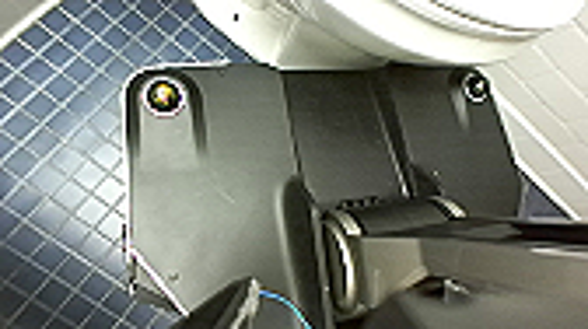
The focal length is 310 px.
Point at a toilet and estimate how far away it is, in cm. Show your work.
Position in the image: (306, 33)
Edges: (229, 35), (537, 35)
Apparent size = 537 - 229 = 308 px
Physical size ~ 59.1 cm
Depth = focal length * physical size / apparent size = 310 * 59.1 / 308 = 59.5 cm
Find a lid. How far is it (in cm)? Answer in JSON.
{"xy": [512, 15], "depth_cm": 37.5}
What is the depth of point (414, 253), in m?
0.247
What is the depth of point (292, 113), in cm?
51.5
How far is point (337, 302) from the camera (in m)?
0.373
